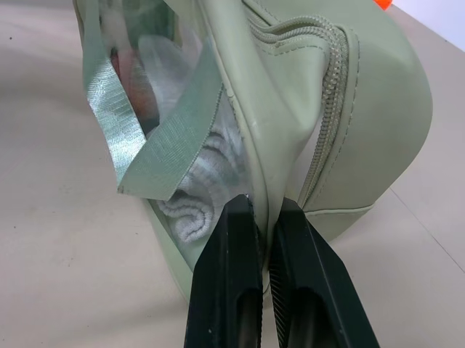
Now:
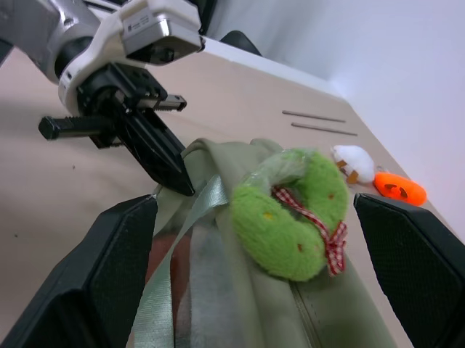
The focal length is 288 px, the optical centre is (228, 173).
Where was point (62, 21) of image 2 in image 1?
out of view
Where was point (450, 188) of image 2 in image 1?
out of view
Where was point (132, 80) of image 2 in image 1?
out of view
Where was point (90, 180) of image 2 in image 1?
[33, 46]
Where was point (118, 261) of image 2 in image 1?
on the gripper
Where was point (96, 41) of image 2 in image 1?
out of view
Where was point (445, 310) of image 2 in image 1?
on the gripper
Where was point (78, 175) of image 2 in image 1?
[19, 45]
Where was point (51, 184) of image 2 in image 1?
out of view
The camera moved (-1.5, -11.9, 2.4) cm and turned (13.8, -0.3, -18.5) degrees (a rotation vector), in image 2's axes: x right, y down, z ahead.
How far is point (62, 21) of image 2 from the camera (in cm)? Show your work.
In image 1: out of view, so can't triangulate
Depth ≈ 19.6 cm
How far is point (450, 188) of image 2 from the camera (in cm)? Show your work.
In image 1: out of view, so can't triangulate
Depth ≈ 53.7 cm
